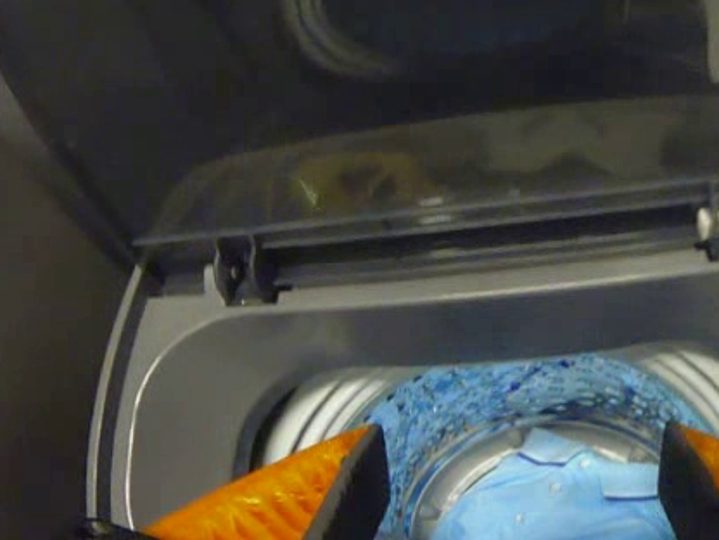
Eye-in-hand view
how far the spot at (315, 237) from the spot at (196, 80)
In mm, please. About 92 mm.
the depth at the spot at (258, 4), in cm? About 17.1 cm.
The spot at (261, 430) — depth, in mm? About 296 mm.
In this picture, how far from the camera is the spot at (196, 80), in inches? About 8.0 in.
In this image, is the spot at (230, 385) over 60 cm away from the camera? No.
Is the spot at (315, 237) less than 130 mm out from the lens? No.
